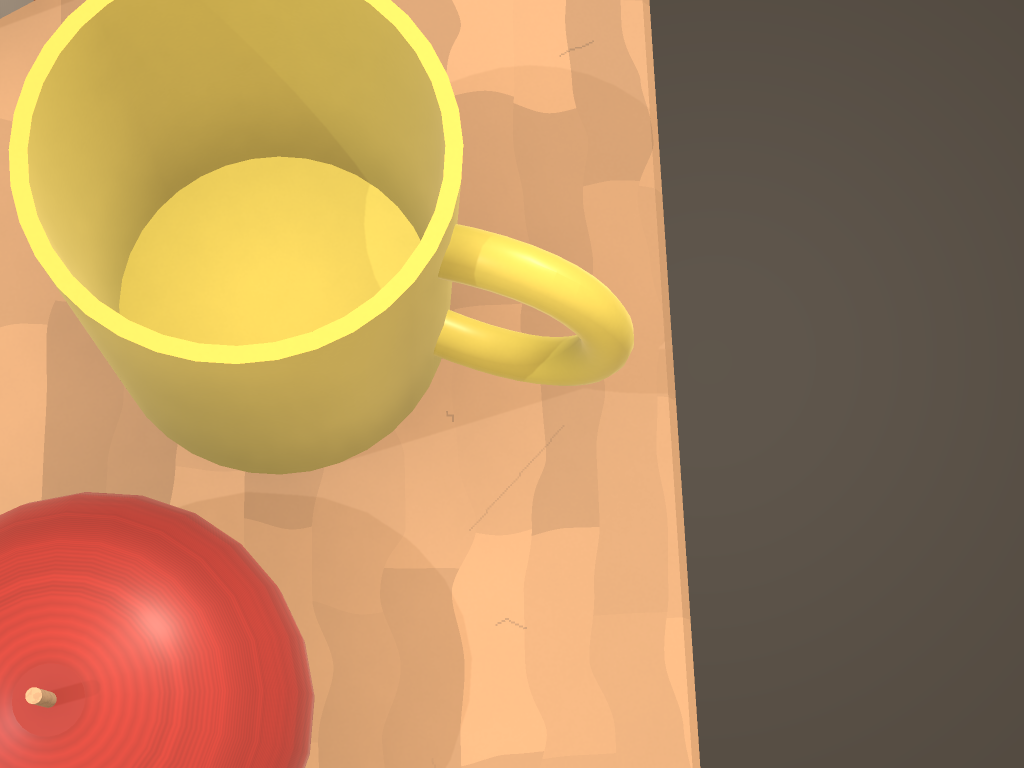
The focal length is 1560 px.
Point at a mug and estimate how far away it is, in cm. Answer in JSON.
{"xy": [276, 224], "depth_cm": 34.2}
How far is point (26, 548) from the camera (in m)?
0.26
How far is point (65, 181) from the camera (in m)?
0.28
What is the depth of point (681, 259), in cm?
108.6
